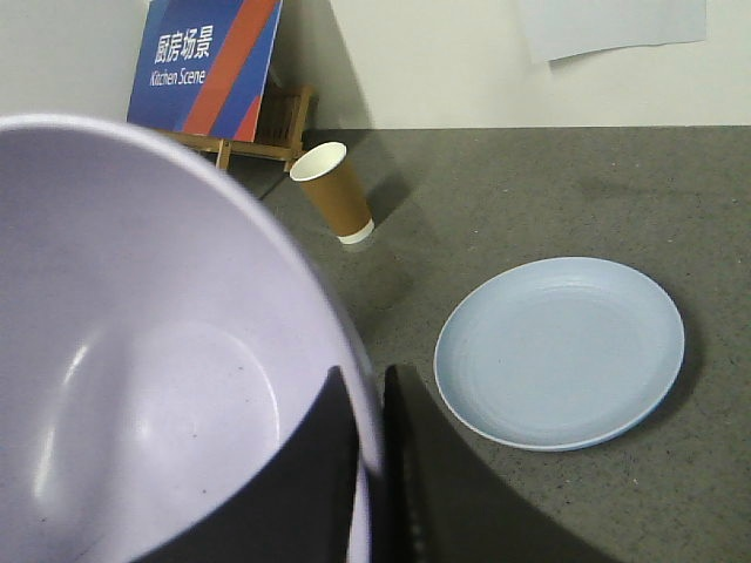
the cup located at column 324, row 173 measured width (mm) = 70
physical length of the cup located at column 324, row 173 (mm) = 146
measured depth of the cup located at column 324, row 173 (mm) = 771
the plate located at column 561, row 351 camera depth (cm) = 55.3
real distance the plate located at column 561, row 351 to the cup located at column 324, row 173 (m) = 0.390
